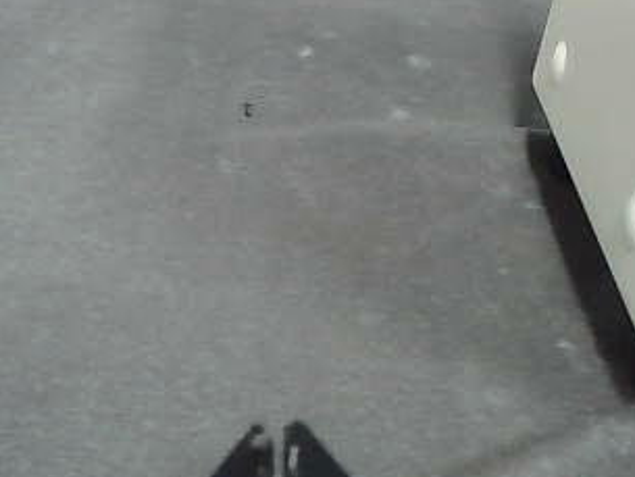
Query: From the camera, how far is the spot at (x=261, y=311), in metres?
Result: 0.330 m
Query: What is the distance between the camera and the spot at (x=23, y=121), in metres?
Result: 0.422 m
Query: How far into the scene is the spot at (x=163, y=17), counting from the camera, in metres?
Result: 0.542 m
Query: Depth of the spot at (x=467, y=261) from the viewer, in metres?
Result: 0.371 m
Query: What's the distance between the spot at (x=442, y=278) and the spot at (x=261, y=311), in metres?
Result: 0.074 m
